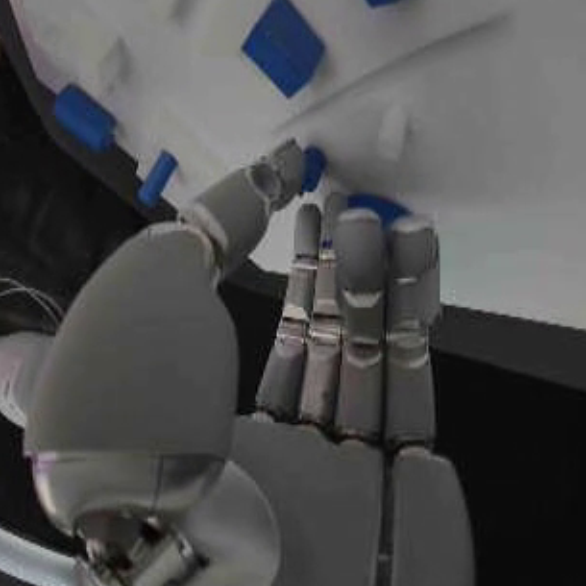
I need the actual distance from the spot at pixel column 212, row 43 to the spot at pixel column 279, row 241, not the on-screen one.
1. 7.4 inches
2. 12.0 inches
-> 1
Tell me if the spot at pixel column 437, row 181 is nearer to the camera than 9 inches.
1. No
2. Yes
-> 2
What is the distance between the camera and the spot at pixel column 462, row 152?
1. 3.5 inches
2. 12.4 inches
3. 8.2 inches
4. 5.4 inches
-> 1
